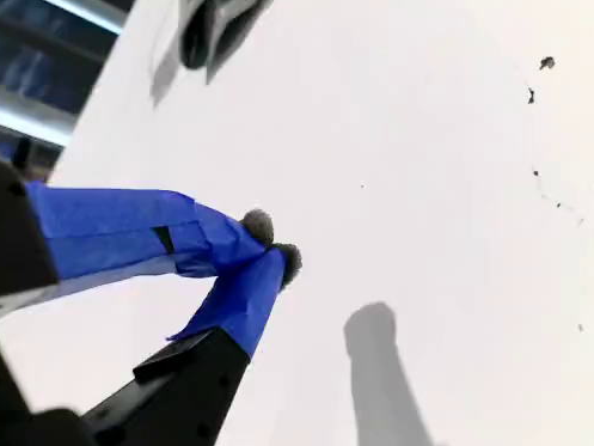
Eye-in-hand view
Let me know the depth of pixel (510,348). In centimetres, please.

It's 12.5 centimetres away.

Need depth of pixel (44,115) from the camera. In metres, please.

Estimated at 2.702 metres.

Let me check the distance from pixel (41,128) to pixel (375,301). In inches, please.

Approximately 113.9 inches.

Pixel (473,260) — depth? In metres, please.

Maybe 0.139 metres.

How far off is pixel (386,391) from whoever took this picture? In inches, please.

Roughly 5.9 inches from the viewpoint.

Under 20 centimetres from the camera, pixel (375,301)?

Yes.

